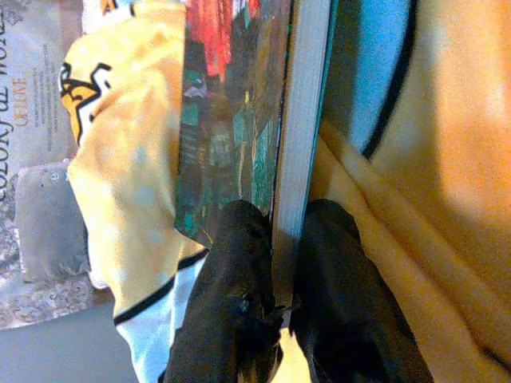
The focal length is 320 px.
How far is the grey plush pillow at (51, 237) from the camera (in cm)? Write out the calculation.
Real size ~ 35.2 cm
Edges: (42, 165), (57, 278)
Size in pixels = sqrt((57 - 42)**2 + (278 - 165)**2) = 114 px
Depth = focal length * real size / size in pixels = 320 * 35.2 / 114 = 98.8 cm
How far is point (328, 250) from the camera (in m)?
0.070
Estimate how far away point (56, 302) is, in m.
1.017
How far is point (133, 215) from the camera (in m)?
0.197
